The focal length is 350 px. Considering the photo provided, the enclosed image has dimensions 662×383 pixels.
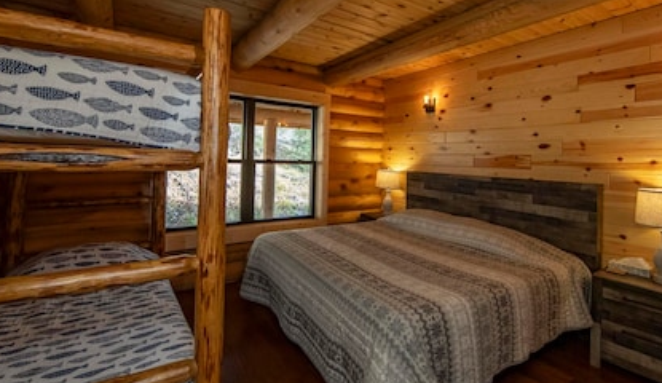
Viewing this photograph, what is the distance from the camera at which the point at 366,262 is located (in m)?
2.31

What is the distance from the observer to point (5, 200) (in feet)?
8.54

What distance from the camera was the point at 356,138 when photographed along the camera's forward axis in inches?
181

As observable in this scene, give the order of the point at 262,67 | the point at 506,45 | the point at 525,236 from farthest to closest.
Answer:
the point at 262,67
the point at 506,45
the point at 525,236

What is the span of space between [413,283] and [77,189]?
2858mm

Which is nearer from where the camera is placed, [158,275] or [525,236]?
[158,275]

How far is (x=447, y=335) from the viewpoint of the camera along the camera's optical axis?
5.30ft

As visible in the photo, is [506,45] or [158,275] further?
[506,45]

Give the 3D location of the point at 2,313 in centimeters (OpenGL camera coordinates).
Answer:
(-162, -61, -172)

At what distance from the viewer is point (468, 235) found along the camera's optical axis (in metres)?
2.76

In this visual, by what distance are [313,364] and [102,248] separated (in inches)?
66.3

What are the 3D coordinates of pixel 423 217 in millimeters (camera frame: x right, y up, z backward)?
(885, -259, -3272)

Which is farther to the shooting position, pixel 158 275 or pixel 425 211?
pixel 425 211

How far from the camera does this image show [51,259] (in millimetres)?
2198

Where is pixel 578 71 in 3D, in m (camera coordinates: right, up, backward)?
(1.97, 0.95, -2.75)

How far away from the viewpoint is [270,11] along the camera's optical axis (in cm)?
272

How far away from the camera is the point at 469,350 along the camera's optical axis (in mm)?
1671

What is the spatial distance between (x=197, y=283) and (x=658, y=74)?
123 inches

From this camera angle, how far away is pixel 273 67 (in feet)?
12.8

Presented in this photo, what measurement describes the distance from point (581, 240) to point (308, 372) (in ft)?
7.44

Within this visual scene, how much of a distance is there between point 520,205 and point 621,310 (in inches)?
43.7

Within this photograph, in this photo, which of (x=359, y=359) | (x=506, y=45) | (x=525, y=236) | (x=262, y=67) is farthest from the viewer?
(x=262, y=67)

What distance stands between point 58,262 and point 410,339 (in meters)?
2.15
